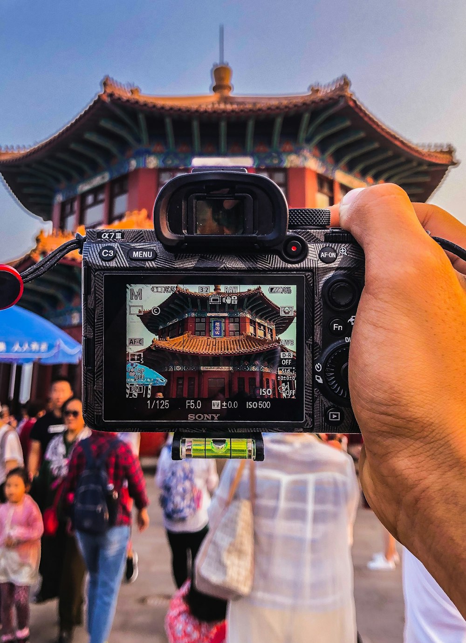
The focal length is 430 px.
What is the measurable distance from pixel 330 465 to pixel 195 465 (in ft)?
4.65

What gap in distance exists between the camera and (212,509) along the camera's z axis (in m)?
2.37

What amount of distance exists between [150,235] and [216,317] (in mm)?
285

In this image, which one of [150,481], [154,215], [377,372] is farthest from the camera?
[150,481]

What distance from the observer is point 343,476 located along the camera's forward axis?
7.76ft

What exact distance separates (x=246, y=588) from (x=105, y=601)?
5.10 ft

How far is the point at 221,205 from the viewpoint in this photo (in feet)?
3.86

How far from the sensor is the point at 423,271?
2.93ft

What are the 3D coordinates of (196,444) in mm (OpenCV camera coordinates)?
(-94, 319, 1125)

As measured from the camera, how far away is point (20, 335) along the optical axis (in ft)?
14.2

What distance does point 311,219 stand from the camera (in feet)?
3.92

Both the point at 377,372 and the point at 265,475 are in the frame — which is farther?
the point at 265,475

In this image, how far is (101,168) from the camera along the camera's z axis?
12.1 meters

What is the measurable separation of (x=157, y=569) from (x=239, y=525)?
309 centimetres

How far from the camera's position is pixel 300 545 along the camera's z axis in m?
2.20

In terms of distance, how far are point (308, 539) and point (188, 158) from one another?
10.5 m

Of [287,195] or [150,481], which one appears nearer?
[150,481]

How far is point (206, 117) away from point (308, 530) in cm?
1009

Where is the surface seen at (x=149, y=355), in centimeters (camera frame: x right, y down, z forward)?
(-22, 9, 115)

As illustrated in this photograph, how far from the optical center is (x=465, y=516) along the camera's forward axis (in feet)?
2.48

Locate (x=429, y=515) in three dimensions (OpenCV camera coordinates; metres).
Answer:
(0.37, 0.36, 0.81)

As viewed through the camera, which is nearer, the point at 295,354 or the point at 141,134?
the point at 295,354

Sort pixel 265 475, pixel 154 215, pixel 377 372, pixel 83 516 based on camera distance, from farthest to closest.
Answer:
pixel 83 516, pixel 265 475, pixel 154 215, pixel 377 372
